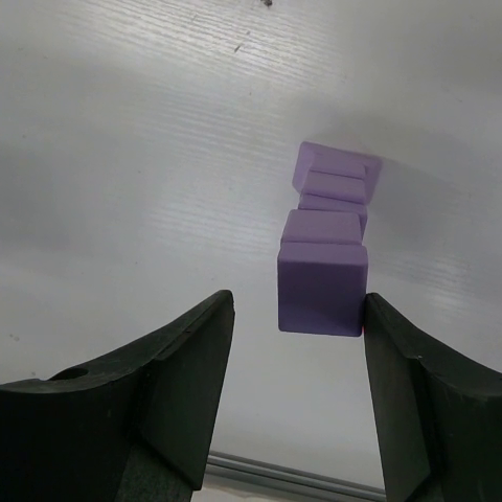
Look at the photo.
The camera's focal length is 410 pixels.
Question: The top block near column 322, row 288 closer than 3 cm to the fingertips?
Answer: yep

